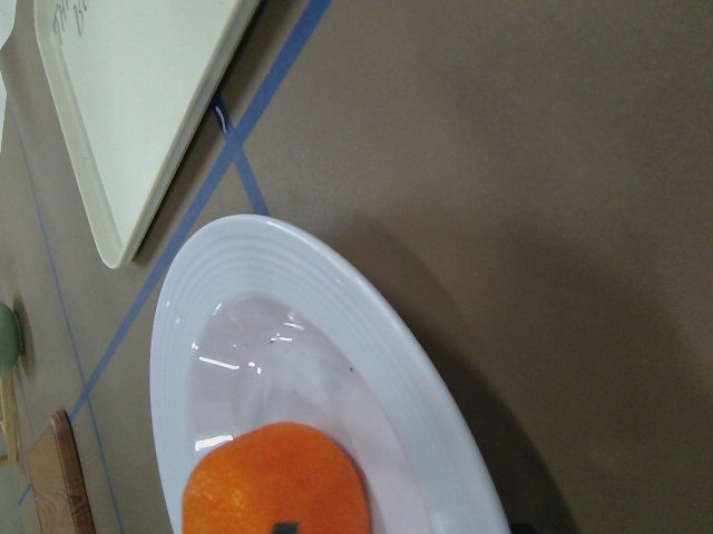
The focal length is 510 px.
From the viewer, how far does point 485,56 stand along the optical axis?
0.14m

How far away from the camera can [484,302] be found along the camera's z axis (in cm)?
15.2

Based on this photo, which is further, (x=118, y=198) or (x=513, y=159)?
(x=118, y=198)

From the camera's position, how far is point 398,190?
0.17 metres

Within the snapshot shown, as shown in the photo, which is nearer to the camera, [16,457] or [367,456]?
[367,456]

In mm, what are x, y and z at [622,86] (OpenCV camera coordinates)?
(60, -41, 117)

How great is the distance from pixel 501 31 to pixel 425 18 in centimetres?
2.8

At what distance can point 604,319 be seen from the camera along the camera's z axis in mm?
127

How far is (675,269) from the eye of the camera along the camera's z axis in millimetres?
114

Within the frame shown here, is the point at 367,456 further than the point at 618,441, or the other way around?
the point at 367,456

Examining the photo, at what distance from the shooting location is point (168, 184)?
29.6 centimetres

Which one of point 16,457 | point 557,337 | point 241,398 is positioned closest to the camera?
point 557,337

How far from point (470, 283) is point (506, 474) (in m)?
0.06

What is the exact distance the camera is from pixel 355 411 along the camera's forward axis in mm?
184

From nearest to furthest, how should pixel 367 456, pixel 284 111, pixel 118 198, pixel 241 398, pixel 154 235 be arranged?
1. pixel 367 456
2. pixel 284 111
3. pixel 241 398
4. pixel 154 235
5. pixel 118 198

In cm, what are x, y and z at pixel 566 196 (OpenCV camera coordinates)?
(5.3, -1.7, 13.0)

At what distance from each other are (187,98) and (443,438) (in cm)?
22.4

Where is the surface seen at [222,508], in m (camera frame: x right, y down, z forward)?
(-0.043, 0.077, 0.163)

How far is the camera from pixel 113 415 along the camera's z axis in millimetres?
463

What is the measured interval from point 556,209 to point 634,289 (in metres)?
0.03

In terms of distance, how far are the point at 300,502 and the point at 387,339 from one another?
7.3 cm

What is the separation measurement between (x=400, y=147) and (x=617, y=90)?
0.07 meters

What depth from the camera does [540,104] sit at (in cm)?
13.2
